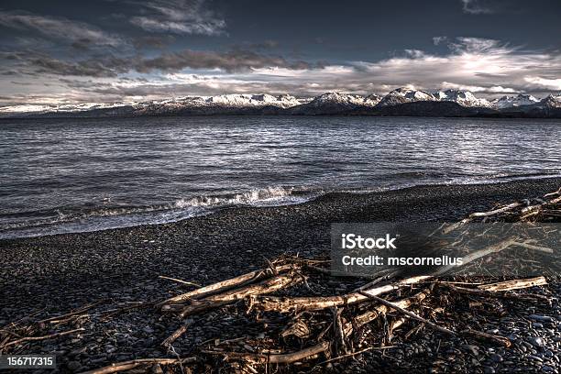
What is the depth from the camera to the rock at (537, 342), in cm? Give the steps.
Edge pixels: (528, 342), (544, 342)
Physical span parallel to the image plane ~ 31.8 cm
Apparent span = 544 - 528 = 16 px
Focal length ~ 360 px
Distance = focal length * physical span / apparent span = 360 * 31.8 / 16 = 715.5 cm
